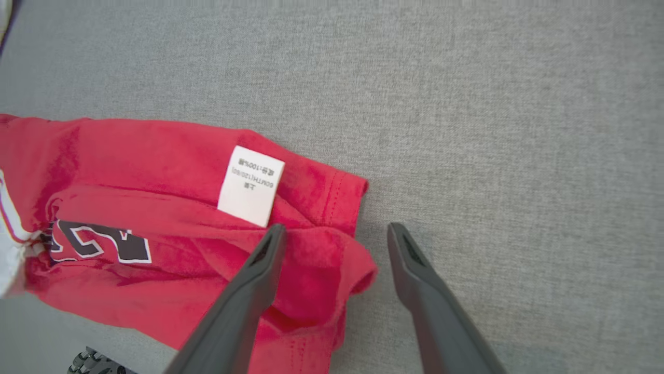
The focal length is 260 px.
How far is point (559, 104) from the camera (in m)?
0.112
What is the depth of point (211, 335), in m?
0.060
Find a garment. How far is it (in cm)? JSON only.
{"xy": [114, 179], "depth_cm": 16.1}
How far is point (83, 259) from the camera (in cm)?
18.7
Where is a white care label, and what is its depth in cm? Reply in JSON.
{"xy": [254, 170], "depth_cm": 11.4}
